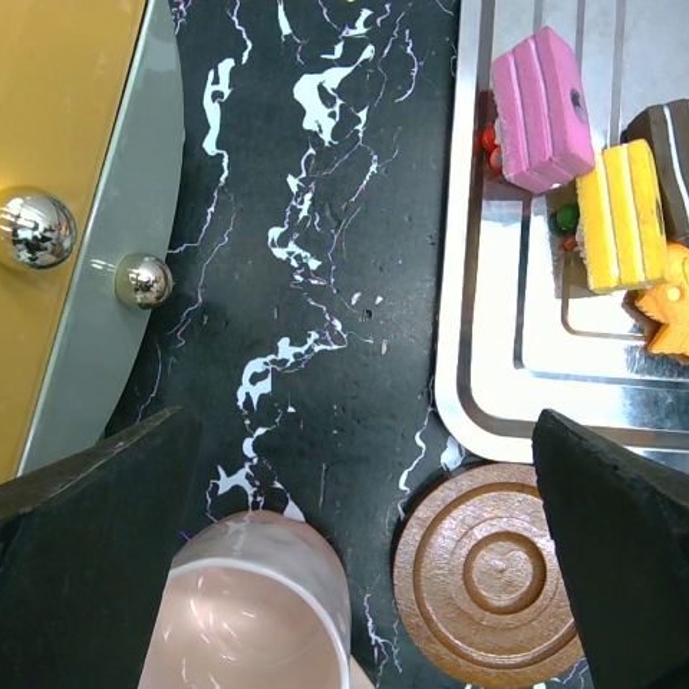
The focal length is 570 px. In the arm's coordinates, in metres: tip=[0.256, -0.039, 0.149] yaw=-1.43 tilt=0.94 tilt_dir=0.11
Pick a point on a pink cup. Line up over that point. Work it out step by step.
Pink cup: at (249, 610)
Spot straight below the gripper: (357, 404)
Offset right in the picture ≈ -0.053 m
Offset up in the picture ≈ -0.101 m
Picture right, in the arm's axes = (cos(yaw), sin(yaw)) = (cos(-1.43), sin(-1.43)) = (0.140, -0.990)
Picture up, in the arm's axes = (-sin(yaw), cos(yaw)) = (0.990, 0.140)
Move = offset right × picture right + offset up × picture up = -0.053 × (0.140, -0.990) + (-0.101) × (0.990, 0.140) = (-0.107, 0.038) m
Goal = tip + move = (0.256, -0.039) + (-0.107, 0.038) = (0.149, -0.001) m
Length of the move = √((-0.107)² + 0.038²) = 0.114 m
Lined up before moving (within 0.02 m)? 0.114 ≥ 0.02, so no
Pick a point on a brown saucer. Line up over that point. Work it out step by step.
Brown saucer: at (495, 574)
Spot straight below the gripper: (357, 404)
Offset right in the picture ≈ 0.068 m
Offset up in the picture ≈ -0.083 m
Picture right, in the arm's axes = (cos(yaw), sin(yaw)) = (cos(-1.43), sin(-1.43)) = (0.140, -0.990)
Picture up, in the arm's axes = (-sin(yaw), cos(yaw)) = (0.990, 0.140)
Move = offset right × picture right + offset up × picture up = 0.068 × (0.140, -0.990) + (-0.083) × (0.990, 0.140) = (-0.073, -0.079) m
Goal = tip + move = (0.256, -0.039) + (-0.073, -0.079) = (0.183, -0.118) m
Length of the move = √((-0.073)² + (-0.079)²) = 0.108 m
Lined up before moving (within 0.02 m)? 0.108 ≥ 0.02, so no
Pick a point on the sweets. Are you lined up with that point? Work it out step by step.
Sweets: at (617, 216)
Spot straight below the gripper: (357, 404)
Offset right in the picture ≈ 0.117 m
Offset up in the picture ≈ 0.086 m
Picture right, in the arm's axes = (cos(yaw), sin(yaw)) = (cos(-1.43), sin(-1.43)) = (0.140, -0.990)
Picture up, in the arm's axes = (-sin(yaw), cos(yaw)) = (0.990, 0.140)
Move = offset right × picture right + offset up × picture up = 0.117 × (0.140, -0.990) + 0.086 × (0.990, 0.140) = (0.102, -0.104) m
Goal = tip + move = (0.256, -0.039) + (0.102, -0.104) = (0.358, -0.143) m
Length of the move = √(0.102² + (-0.104)²) = 0.146 m
Lined up (within 0.02 m)? 0.146 ≥ 0.02, so no
